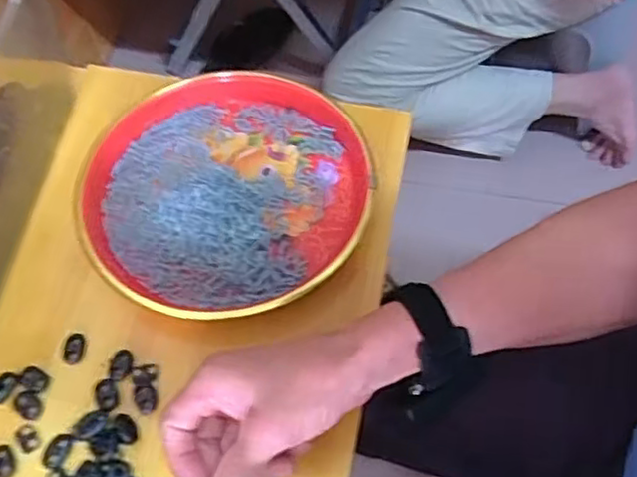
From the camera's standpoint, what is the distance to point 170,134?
0.562 metres

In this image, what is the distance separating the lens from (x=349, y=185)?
534mm

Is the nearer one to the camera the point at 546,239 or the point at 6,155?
the point at 546,239

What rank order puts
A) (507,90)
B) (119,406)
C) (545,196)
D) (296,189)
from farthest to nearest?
(545,196) → (507,90) → (296,189) → (119,406)

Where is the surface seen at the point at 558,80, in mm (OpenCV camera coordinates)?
(345, -228, 916)

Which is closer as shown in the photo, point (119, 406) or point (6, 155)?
point (119, 406)

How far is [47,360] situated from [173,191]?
14.7cm

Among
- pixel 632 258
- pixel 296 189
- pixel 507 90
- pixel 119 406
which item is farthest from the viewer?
pixel 507 90

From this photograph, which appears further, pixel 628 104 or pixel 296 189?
pixel 628 104

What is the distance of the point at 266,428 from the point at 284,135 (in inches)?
10.24

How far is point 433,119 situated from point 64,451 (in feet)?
2.252

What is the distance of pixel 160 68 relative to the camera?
47.92 inches

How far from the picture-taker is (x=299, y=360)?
0.398 m

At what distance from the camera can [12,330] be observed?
1.616 feet

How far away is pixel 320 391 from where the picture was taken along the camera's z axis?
0.386m

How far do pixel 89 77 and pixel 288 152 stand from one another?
19.2cm

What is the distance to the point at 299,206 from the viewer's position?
1.727 feet

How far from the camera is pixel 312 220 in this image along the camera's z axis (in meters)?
0.521

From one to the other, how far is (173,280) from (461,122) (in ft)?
1.975

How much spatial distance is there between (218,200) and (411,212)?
1.892 feet

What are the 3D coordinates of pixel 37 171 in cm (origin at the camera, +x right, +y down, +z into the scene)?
(-22.4, -5.5, 55.7)

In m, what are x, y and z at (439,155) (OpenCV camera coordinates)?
(0.201, -0.138, 1.084)

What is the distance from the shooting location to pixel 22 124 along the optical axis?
0.567 meters
